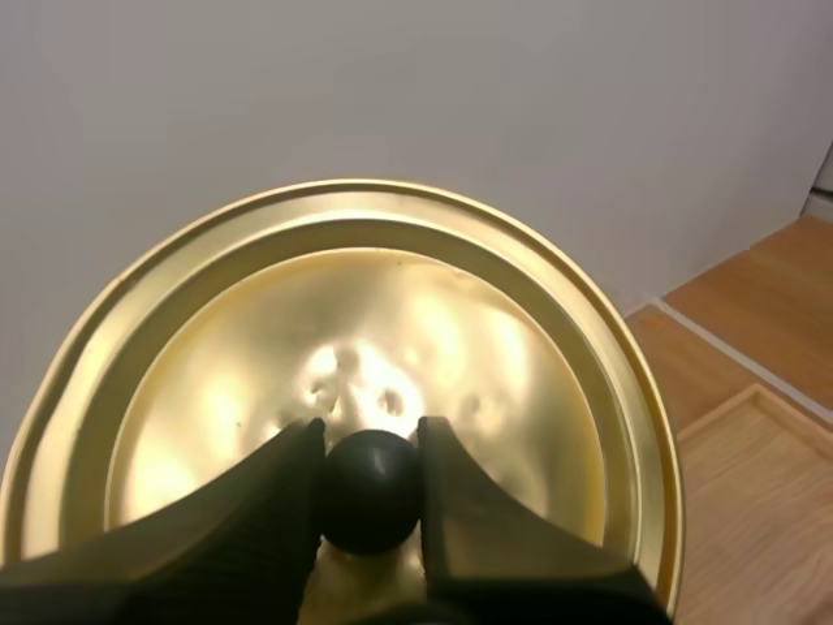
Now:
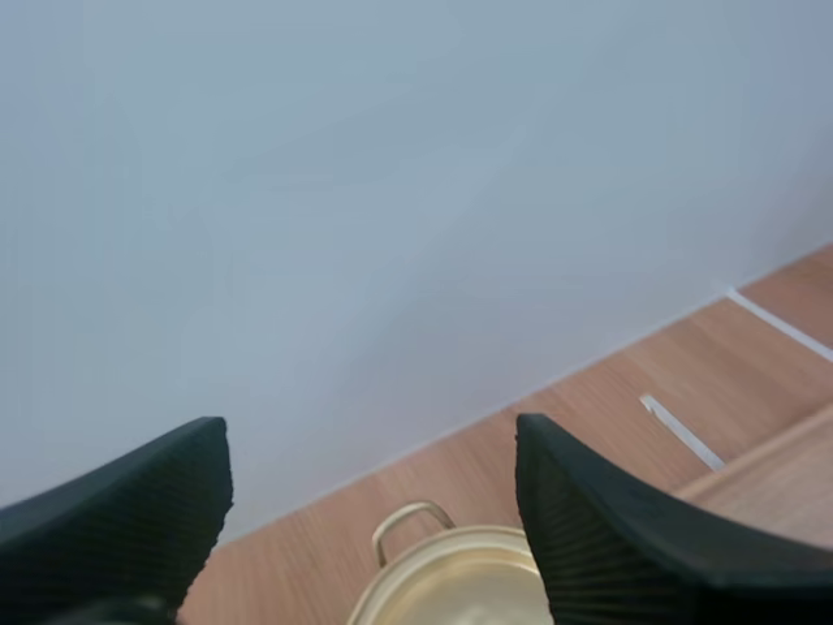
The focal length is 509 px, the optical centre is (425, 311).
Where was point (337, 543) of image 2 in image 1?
hidden
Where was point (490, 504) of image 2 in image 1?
hidden
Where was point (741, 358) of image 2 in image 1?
[663, 358]
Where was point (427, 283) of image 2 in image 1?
hidden
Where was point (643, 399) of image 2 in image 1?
hidden
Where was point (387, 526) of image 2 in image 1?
hidden
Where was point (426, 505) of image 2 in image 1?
hidden
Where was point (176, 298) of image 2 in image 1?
hidden
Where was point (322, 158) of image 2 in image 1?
hidden
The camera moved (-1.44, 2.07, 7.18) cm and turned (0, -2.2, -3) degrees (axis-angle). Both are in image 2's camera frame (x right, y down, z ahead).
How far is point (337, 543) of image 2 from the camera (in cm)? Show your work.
In image 1: hidden, so can't triangulate
Depth ≈ 38.3 cm
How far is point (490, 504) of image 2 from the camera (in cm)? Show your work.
In image 1: hidden, so can't triangulate
Depth ≈ 38.5 cm
